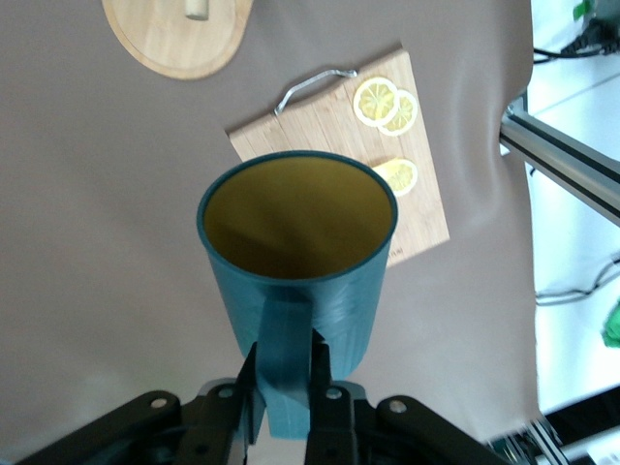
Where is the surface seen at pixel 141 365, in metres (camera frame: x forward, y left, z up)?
(0.702, 0.322, -0.243)

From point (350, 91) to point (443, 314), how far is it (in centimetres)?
54.1

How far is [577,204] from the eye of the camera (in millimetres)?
685

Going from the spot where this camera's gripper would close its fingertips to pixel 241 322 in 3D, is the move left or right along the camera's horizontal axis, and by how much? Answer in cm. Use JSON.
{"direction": "left", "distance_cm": 1.9}

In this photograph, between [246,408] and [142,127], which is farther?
[142,127]

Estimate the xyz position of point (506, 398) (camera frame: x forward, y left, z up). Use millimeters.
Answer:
(1125, -584, -490)

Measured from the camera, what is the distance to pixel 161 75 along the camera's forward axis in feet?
1.363

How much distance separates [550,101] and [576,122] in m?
0.073

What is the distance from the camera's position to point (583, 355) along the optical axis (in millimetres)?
1075

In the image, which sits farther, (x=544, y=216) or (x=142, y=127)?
(x=544, y=216)

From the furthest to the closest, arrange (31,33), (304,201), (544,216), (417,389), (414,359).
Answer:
1. (417,389)
2. (414,359)
3. (544,216)
4. (31,33)
5. (304,201)

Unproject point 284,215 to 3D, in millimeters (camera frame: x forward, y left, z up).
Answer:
(202, 15, 11)

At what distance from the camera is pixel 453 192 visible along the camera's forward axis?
592 mm

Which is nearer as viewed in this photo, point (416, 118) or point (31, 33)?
point (31, 33)

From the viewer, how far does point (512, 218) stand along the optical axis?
0.663m

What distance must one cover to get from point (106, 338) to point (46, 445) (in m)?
0.366

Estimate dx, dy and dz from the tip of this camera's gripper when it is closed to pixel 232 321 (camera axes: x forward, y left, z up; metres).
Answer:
(0.001, 0.025, 0.025)

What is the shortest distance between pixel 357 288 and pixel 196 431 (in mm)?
71

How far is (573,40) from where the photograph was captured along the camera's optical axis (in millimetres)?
493

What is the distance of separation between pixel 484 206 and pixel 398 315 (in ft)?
0.915

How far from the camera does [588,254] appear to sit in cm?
78.4

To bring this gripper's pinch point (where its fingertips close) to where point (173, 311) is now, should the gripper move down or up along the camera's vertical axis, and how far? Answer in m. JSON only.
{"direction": "down", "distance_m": 0.065}

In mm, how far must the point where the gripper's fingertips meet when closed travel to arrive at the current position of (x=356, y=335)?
35

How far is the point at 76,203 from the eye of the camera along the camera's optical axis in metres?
0.484

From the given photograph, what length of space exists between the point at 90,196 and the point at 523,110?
0.601 metres

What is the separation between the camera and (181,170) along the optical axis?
0.488m

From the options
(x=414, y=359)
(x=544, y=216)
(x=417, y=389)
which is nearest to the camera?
(x=544, y=216)
